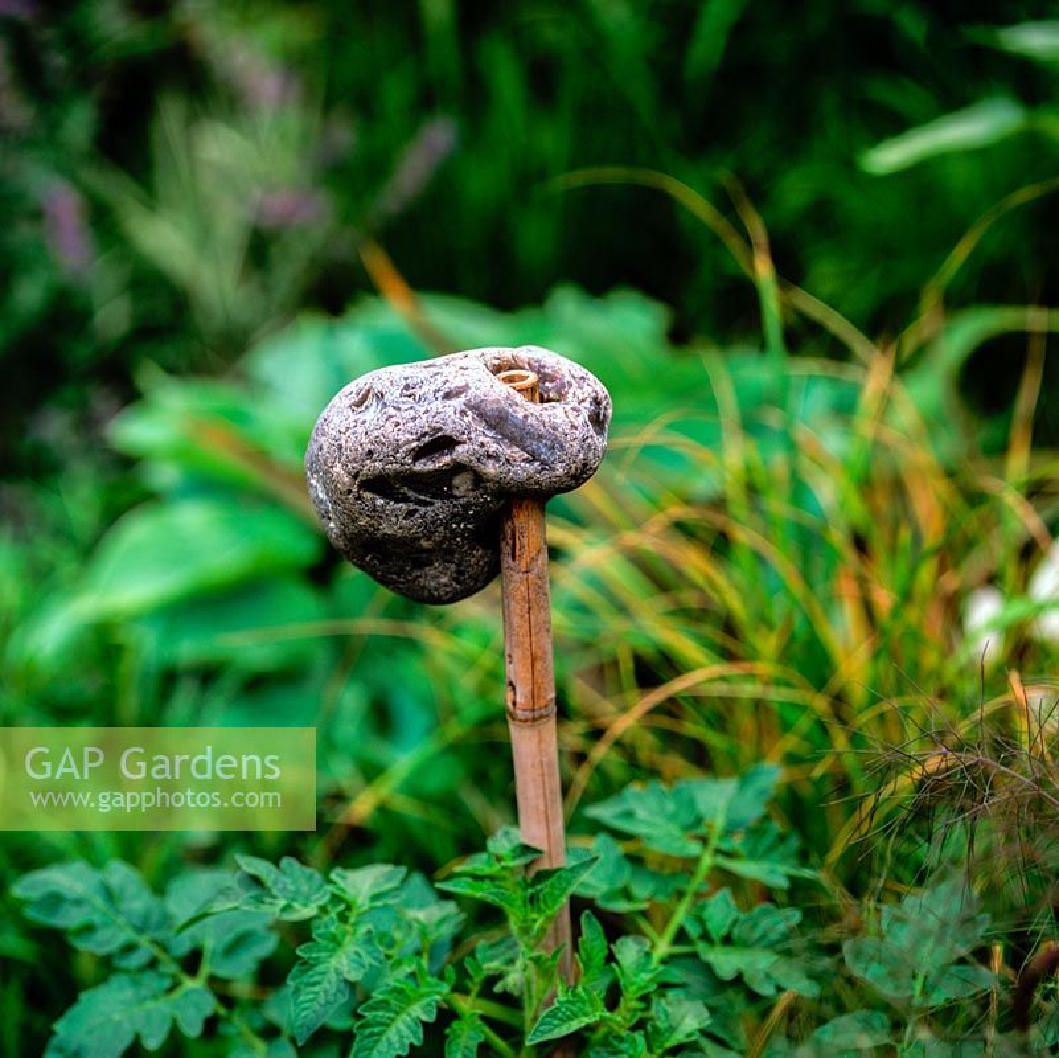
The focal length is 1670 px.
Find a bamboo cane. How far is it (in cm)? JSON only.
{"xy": [534, 687], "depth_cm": 43.6}
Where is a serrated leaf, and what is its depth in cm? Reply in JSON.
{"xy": [97, 909], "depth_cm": 49.2}
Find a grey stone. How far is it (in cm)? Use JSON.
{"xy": [448, 462], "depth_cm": 40.7}
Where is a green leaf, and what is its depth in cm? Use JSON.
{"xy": [189, 554], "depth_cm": 75.6}
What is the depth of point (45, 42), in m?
1.00
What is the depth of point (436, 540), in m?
0.43
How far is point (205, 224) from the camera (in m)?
1.12
